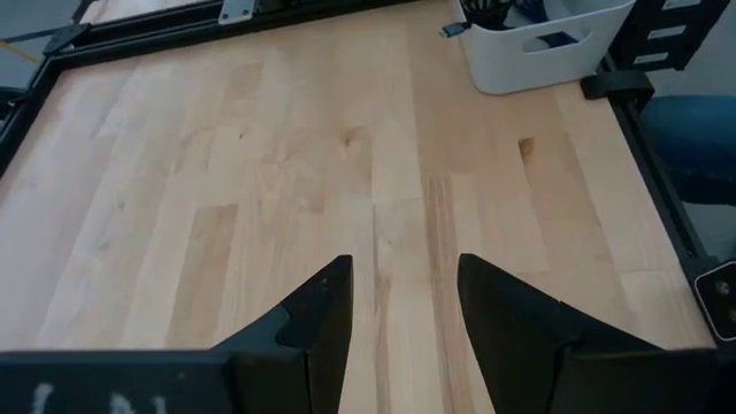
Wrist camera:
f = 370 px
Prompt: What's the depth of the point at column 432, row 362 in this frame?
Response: Its depth is about 27.4 centimetres.

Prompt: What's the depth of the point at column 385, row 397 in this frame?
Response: Its depth is about 26.9 centimetres.

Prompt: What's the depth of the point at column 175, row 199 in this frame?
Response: Its depth is about 40.3 centimetres.

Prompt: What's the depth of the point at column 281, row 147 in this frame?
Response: Its depth is about 40.8 centimetres.

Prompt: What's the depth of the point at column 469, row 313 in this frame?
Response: Its depth is about 9.7 centimetres.

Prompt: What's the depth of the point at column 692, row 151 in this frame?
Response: Its depth is about 50.6 centimetres.

